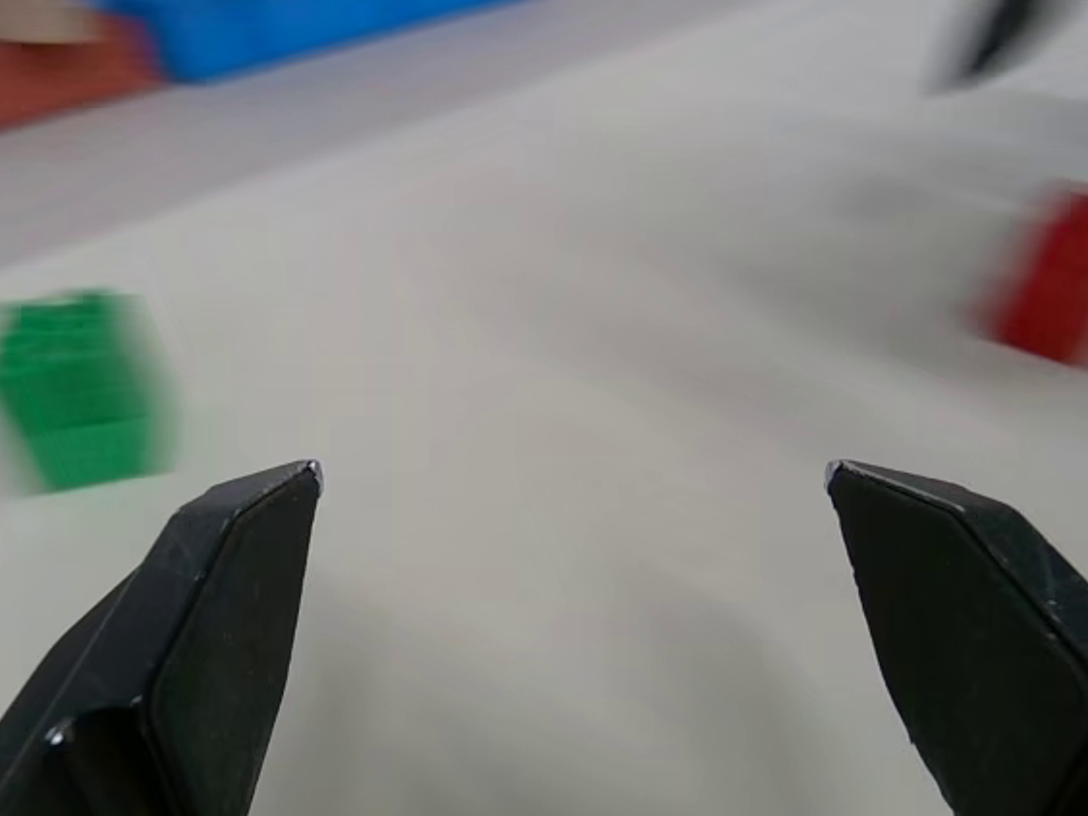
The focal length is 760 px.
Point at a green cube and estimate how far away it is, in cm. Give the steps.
Pixel: (74, 390)
Endpoints: (50, 298), (86, 485)
Size in the image = sqrt((86 - 50)**2 + (485 - 298)**2) = 190 px
Physical size ~ 4.8 cm
Depth = focal length * physical size / size in the image = 760 * 4.8 / 190 = 19.2 cm
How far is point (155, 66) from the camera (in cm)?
47.7
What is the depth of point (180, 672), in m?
0.06
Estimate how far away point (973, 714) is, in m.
0.07
